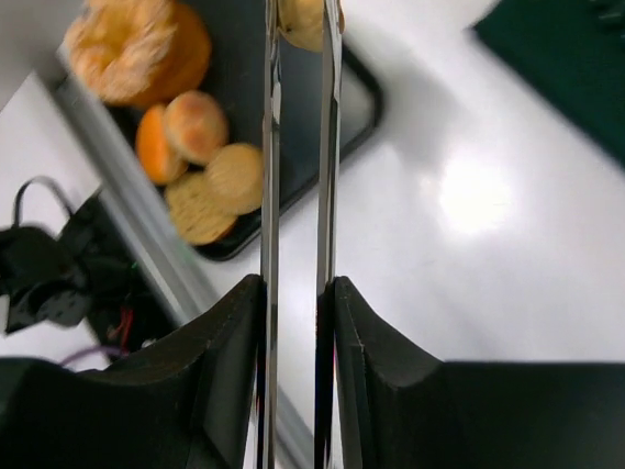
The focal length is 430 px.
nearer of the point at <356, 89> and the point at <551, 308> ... The point at <551, 308>
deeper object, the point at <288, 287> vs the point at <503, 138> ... The point at <288, 287>
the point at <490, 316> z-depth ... 34.5cm
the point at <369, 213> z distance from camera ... 38.3cm
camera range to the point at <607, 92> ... 31.0cm
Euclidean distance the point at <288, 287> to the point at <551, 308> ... 22.3cm
